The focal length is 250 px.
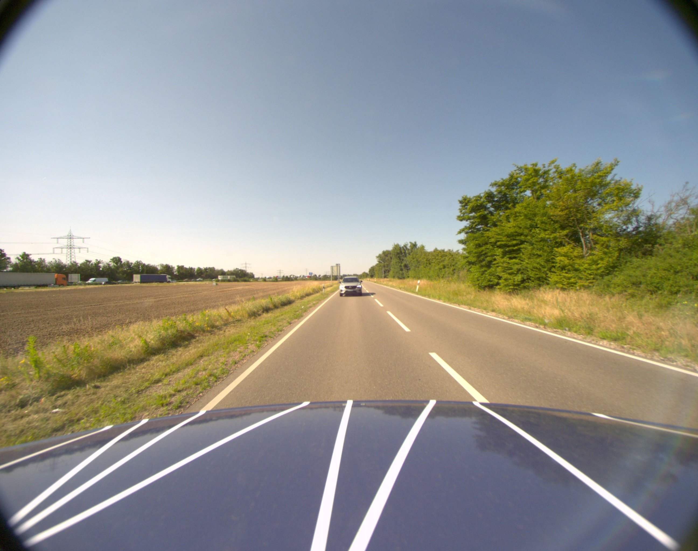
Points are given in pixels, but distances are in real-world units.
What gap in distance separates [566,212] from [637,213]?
2.03m

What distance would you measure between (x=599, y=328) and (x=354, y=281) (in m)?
16.4

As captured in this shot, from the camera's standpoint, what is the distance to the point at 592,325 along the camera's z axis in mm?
6799

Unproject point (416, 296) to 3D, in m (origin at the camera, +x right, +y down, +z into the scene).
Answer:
(5.03, 1.42, 18.68)

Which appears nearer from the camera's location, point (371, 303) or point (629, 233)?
point (629, 233)

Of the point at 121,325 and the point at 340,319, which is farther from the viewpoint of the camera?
the point at 121,325

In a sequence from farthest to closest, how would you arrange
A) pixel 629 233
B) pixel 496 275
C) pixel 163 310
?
pixel 163 310 → pixel 496 275 → pixel 629 233

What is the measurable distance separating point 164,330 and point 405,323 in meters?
7.80

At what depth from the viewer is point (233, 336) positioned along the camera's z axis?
7660 millimetres

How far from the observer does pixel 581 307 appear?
29.6 ft

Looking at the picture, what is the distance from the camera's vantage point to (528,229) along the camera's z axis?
38.2 feet

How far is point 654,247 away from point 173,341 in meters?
15.7

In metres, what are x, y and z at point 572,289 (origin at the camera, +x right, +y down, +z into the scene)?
(9.12, 0.44, 10.08)

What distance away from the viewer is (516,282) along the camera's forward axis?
12.6 m

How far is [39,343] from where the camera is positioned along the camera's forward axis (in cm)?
892

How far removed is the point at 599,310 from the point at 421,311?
5.99 meters

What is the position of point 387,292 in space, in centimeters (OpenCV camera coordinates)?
(375, 141, 2491)

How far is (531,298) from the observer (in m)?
11.6

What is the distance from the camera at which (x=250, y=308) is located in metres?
11.6

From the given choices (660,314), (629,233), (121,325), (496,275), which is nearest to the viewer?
(660,314)

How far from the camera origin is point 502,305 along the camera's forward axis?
36.5 ft

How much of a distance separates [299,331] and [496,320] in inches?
283

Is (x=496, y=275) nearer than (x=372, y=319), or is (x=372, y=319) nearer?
(x=372, y=319)
